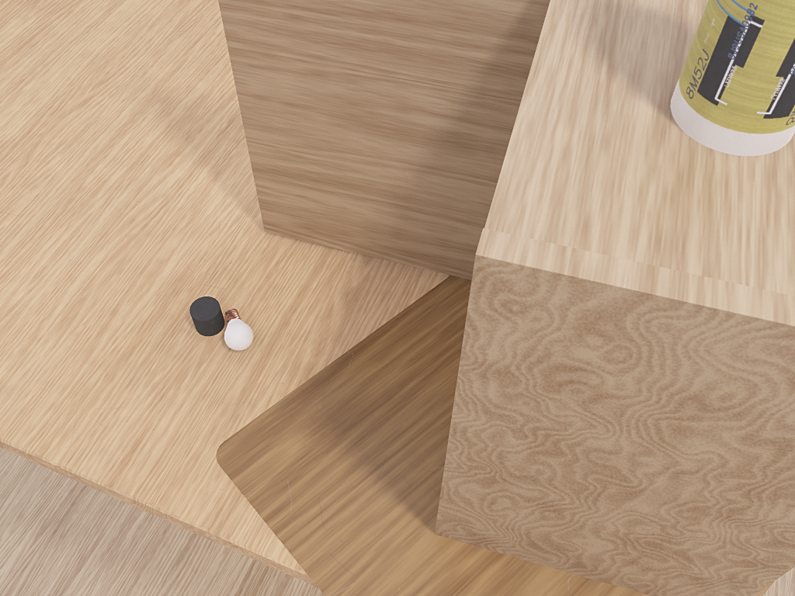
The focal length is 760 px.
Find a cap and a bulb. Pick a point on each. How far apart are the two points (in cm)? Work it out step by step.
Cap: pixel (207, 316), depth ≈ 76.0 cm
Bulb: pixel (237, 331), depth ≈ 75.0 cm
Difference across the image ≈ 3.5 cm
Depth difference = 76.0 − 75.0 = 1.0 cm
Total distance = √(difference across the image² + depth difference²) = √(3.5² + 1.0²) = 3.6 cm
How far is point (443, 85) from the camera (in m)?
0.627
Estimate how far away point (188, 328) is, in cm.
78.6
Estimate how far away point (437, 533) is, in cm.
65.7
